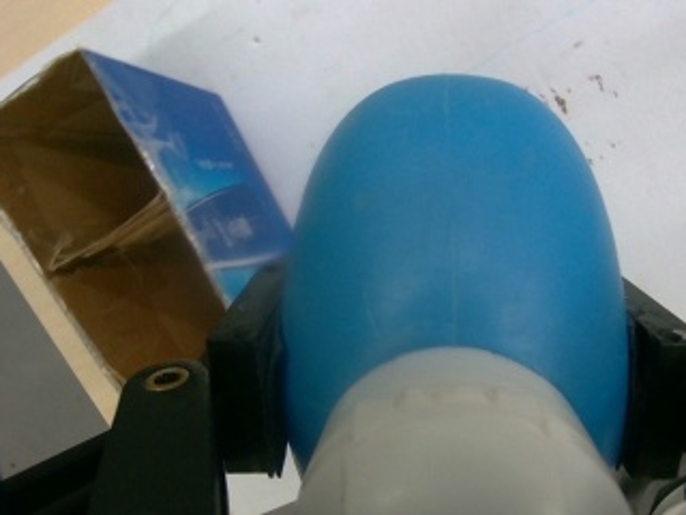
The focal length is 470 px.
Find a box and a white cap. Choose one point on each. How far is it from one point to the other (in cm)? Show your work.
Box: pixel (127, 185), depth ~ 39.4 cm
White cap: pixel (455, 438), depth ~ 5.2 cm
Difference across the image ~ 24.1 cm
Depth difference = 39.4 - 5.2 = 34.2 cm
Straight-line distance = sqrt(difference across the image**2 + depth difference**2) = sqrt(24.1**2 + 34.2**2) = 41.8 cm
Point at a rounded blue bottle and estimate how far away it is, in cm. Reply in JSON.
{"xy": [455, 254], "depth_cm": 7.2}
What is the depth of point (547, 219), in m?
0.075
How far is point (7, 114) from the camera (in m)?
0.288
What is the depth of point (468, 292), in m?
0.070
